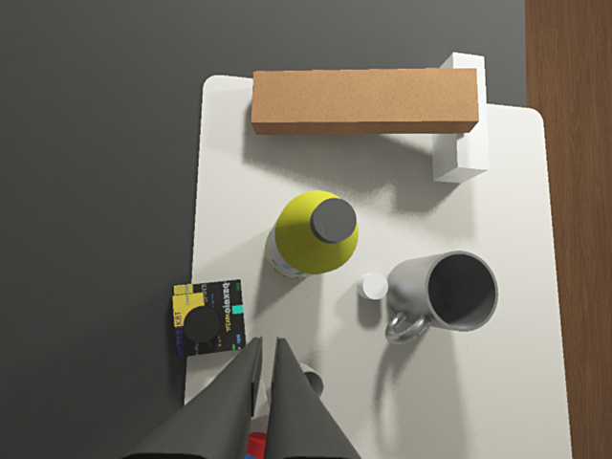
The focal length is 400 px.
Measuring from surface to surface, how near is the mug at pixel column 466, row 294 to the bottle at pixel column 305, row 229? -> 7.7 centimeters
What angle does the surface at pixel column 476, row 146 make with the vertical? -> 90°
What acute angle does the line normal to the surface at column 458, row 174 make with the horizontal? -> 0°
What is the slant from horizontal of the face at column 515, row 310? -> 0°
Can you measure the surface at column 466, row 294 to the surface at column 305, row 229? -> 22.1 centimeters
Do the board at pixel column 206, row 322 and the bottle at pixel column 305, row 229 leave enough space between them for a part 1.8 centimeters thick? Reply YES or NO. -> YES
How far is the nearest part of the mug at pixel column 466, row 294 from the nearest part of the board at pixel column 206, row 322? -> 13.9 centimeters
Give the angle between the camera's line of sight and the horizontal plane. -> 76°
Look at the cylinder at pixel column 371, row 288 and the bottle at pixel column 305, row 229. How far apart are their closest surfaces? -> 4.6 centimeters
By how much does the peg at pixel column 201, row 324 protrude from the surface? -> 2.0 centimeters
